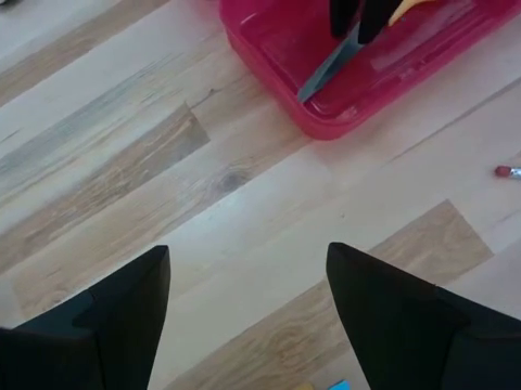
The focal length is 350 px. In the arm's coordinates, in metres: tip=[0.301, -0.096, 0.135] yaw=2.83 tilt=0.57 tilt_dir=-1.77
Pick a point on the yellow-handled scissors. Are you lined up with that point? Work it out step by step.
Yellow-handled scissors: at (348, 48)
Going straight down, the gripper lands at: (245, 269)
Error right in the picture ≈ 0.082 m
Error up in the picture ≈ 0.163 m
Picture right, in the arm's axes = (cos(yaw), sin(yaw)) = (cos(2.83), sin(2.83)) = (-0.952, 0.307)
Picture up, in the arm's axes = (-sin(yaw), cos(yaw)) = (-0.307, -0.952)
Move = error right * picture right + error up * picture up = 0.082 * (-0.952, 0.307) + 0.163 * (-0.307, -0.952) = (-0.128, -0.130) m
Goal = tip + move = (0.301, -0.096) + (-0.128, -0.130) = (0.173, -0.226) m
Distance to move = sqrt((-0.128)^2 + (-0.130)^2) = 0.182 m
Lined up (within 0.02 m)? 0.182 >= 0.02, so no
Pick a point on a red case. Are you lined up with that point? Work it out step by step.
Red case: at (279, 36)
Going straight down, the gripper lands at: (245, 269)
Error right in the picture ≈ 0.033 m
Error up in the picture ≈ 0.186 m
Picture right, in the arm's axes = (cos(yaw), sin(yaw)) = (cos(2.83), sin(2.83)) = (-0.952, 0.307)
Picture up, in the arm's axes = (-sin(yaw), cos(yaw)) = (-0.307, -0.952)
Move = error right * picture right + error up * picture up = 0.033 * (-0.952, 0.307) + 0.186 * (-0.307, -0.952) = (-0.089, -0.167) m
Goal = tip + move = (0.301, -0.096) + (-0.089, -0.167) = (0.212, -0.263) m
Distance to move = sqrt((-0.089)^2 + (-0.167)^2) = 0.189 m
Lined up (within 0.02 m)? 0.189 >= 0.02, so no
